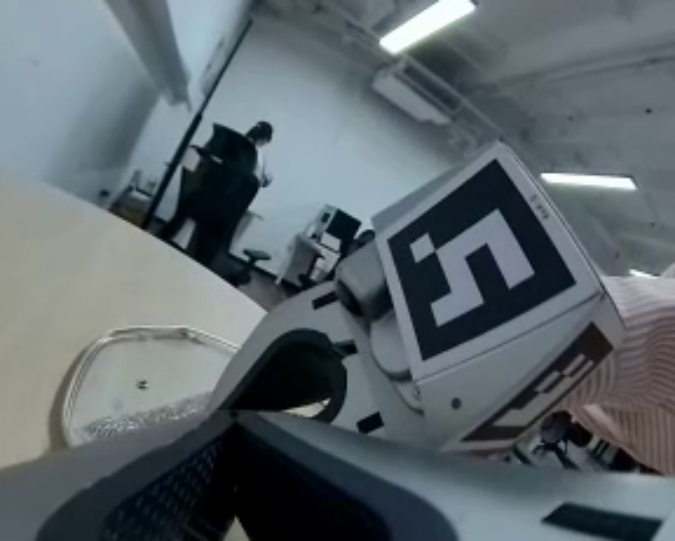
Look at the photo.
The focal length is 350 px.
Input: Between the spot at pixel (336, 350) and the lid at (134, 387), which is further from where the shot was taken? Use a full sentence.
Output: Of the lid at (134, 387) and the spot at pixel (336, 350), the more remote from the camera is the lid at (134, 387).
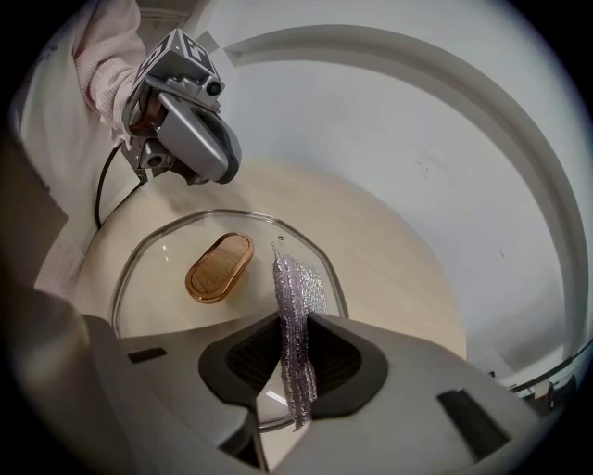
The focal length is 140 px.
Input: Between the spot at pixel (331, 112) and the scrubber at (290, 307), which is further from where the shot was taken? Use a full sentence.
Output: Of the scrubber at (290, 307) and the spot at pixel (331, 112), the more remote from the camera is the spot at pixel (331, 112).
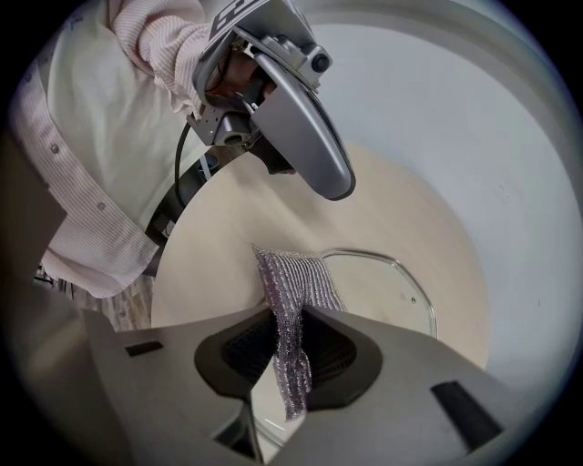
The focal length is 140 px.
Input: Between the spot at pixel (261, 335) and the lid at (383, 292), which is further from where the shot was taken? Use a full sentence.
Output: Of the lid at (383, 292) and the spot at pixel (261, 335), the more remote from the camera is the lid at (383, 292).
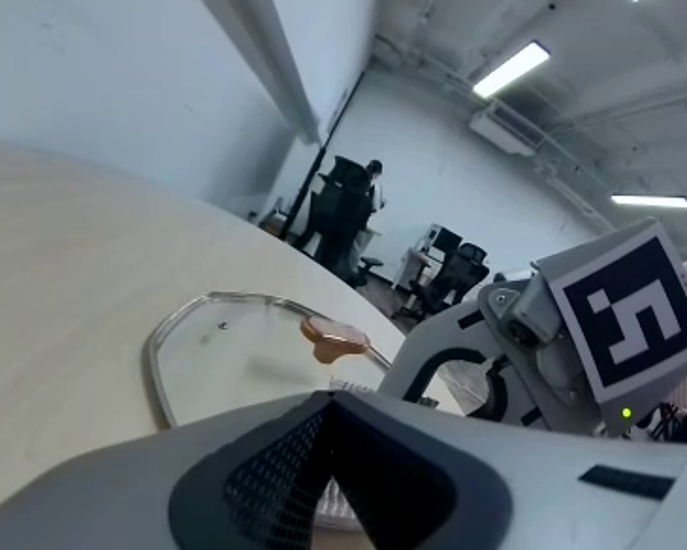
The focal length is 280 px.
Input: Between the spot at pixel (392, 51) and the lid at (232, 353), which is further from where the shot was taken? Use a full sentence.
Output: Of the lid at (232, 353) and the spot at pixel (392, 51), the more remote from the camera is the spot at pixel (392, 51).
